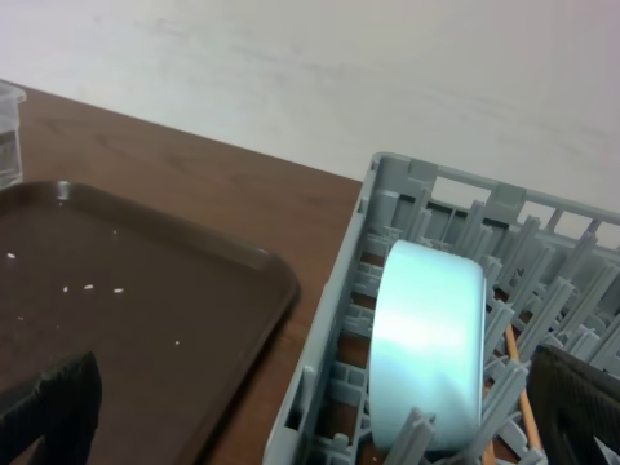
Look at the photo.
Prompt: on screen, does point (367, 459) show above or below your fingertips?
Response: below

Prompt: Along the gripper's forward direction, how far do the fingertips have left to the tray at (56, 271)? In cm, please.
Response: 22.1 cm

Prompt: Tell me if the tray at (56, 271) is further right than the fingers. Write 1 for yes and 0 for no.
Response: 0

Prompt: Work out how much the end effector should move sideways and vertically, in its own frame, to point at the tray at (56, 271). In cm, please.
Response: left: 21.2 cm, down: 10.0 cm

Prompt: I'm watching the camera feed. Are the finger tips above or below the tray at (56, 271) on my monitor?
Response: below

